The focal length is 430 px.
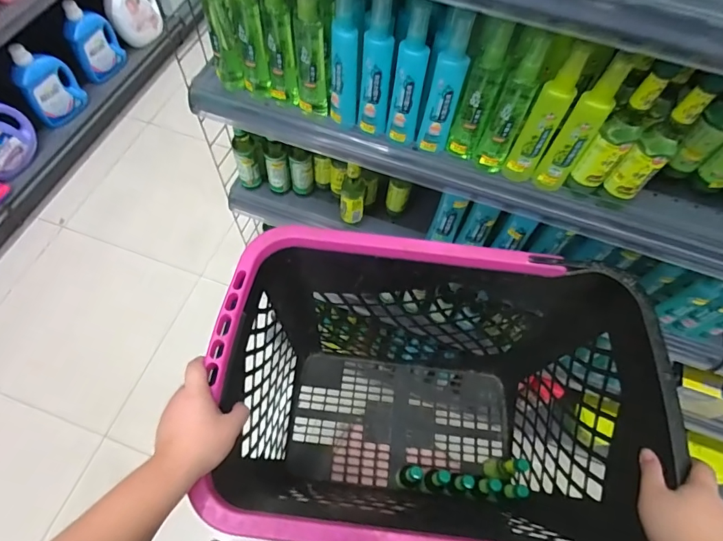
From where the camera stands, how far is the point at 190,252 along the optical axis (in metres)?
1.98

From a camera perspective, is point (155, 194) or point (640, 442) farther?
point (155, 194)

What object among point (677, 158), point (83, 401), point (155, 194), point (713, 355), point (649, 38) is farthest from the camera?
point (155, 194)

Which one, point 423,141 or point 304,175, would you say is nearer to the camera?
point 423,141

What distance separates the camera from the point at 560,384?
0.73 metres

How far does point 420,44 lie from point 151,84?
197.0cm

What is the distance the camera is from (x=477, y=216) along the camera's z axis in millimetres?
654

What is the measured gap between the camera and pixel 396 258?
616 mm

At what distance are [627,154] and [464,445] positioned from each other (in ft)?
2.17

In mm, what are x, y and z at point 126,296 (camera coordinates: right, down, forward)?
(-994, 109, 1823)

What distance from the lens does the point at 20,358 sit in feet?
5.06

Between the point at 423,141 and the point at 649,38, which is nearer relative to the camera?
the point at 649,38

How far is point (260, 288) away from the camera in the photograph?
0.63 metres

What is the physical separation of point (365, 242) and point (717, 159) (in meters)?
0.43

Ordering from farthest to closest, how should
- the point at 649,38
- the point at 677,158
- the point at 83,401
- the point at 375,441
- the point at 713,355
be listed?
the point at 83,401, the point at 375,441, the point at 713,355, the point at 677,158, the point at 649,38

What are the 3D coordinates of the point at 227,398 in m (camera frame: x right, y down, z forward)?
(-0.171, 0.163, 0.551)

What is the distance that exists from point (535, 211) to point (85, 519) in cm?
61.8

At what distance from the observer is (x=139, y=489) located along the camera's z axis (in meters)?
0.39

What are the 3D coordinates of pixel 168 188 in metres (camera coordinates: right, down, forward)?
(-0.868, -0.369, 1.938)

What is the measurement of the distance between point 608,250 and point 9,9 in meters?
1.90

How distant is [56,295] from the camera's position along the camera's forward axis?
1639 millimetres

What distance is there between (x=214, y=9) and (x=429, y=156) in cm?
30.8

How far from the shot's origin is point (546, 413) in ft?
2.54
